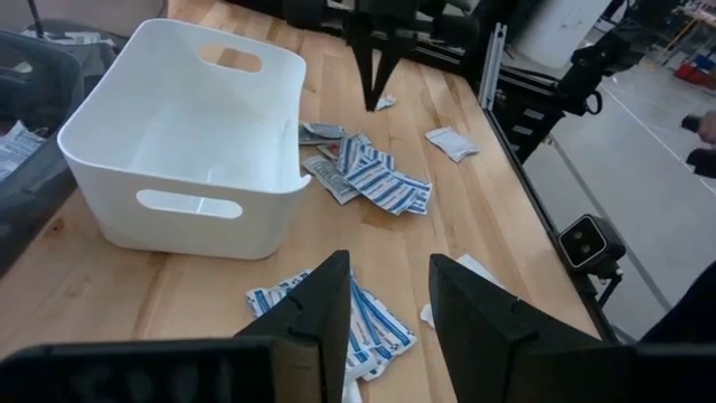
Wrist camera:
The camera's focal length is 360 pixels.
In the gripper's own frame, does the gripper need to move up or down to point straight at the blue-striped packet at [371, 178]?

Down.

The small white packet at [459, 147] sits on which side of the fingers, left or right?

Right.

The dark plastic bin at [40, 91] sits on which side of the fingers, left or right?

Left.

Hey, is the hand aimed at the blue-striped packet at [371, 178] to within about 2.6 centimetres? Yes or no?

No.

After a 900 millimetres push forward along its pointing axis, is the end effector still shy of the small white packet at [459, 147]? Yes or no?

No.

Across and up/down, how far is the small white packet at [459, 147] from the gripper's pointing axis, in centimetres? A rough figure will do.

12 centimetres right; 4 centimetres down.

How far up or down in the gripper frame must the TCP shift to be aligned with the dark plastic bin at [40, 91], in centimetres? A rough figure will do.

4 centimetres up.

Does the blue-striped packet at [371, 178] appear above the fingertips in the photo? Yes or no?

Yes.

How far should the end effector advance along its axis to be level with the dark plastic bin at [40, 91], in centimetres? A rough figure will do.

17 centimetres.

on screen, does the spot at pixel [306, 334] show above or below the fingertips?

Below.

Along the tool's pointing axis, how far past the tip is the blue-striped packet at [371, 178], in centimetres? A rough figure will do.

26 centimetres.

